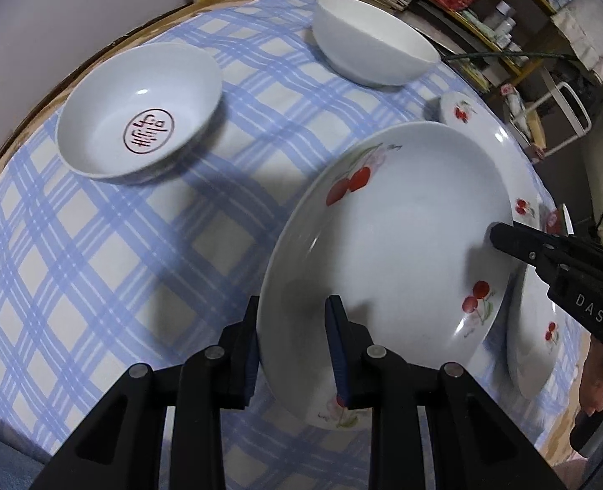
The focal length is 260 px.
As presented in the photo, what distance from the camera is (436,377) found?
0.222ft

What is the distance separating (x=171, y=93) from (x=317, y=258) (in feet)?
0.527

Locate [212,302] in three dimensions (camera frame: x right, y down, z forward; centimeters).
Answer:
(-5.2, 3.4, 14.3)

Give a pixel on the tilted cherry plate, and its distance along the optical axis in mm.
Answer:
(384, 250), 137 mm

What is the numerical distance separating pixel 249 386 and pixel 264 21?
1.090 ft

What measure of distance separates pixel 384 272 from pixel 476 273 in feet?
0.264

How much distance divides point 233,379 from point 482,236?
173 mm

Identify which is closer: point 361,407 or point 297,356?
point 361,407

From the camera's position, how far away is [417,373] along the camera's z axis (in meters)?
0.070

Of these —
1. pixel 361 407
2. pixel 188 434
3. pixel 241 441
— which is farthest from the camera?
pixel 241 441

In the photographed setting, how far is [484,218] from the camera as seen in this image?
143 millimetres

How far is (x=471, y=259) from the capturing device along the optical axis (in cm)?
15.3

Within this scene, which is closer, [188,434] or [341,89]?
[188,434]

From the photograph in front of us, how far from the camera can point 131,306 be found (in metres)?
0.128

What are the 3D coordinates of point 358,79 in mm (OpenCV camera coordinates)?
(55, -157, 205)

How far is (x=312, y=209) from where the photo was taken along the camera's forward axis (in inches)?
4.17

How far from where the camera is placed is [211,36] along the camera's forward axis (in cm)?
19.4

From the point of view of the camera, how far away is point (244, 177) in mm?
162
